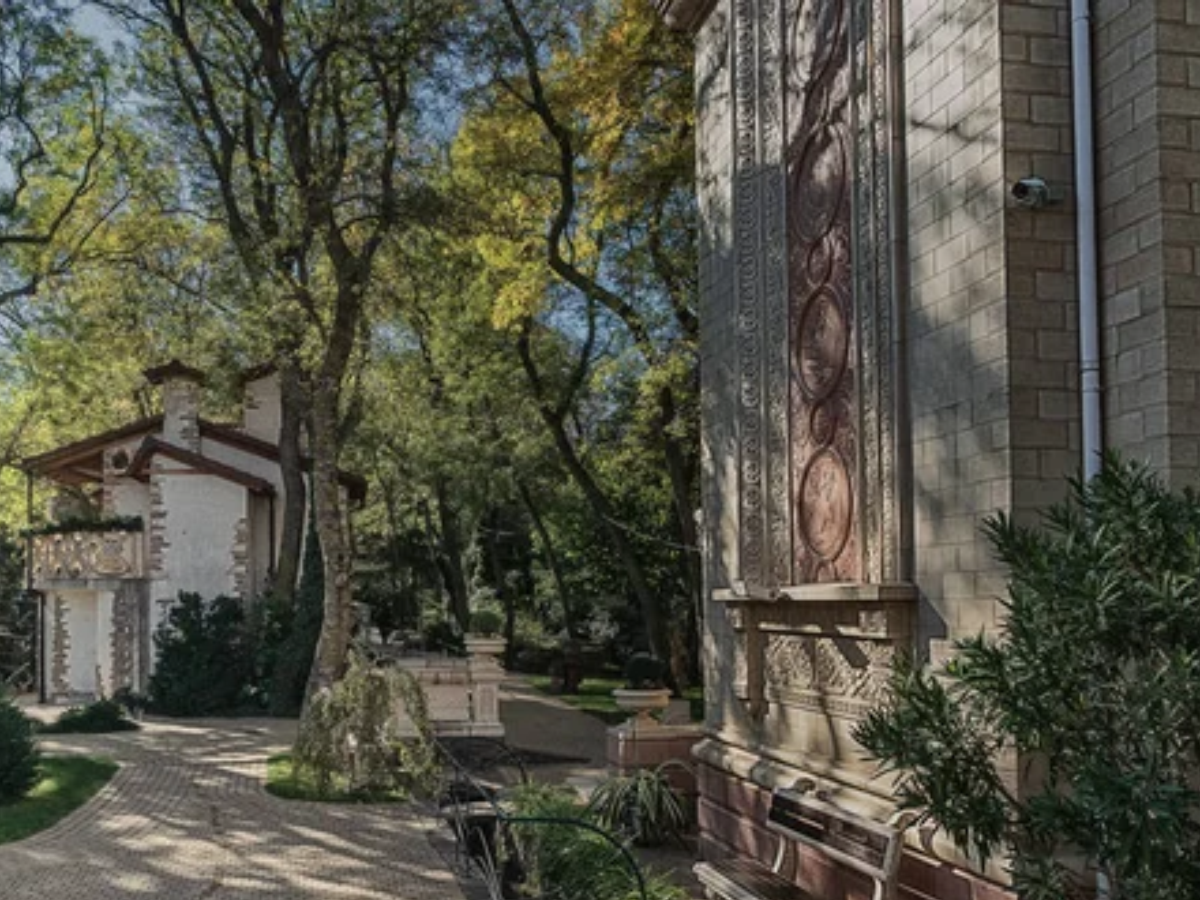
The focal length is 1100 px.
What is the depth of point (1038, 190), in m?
5.938
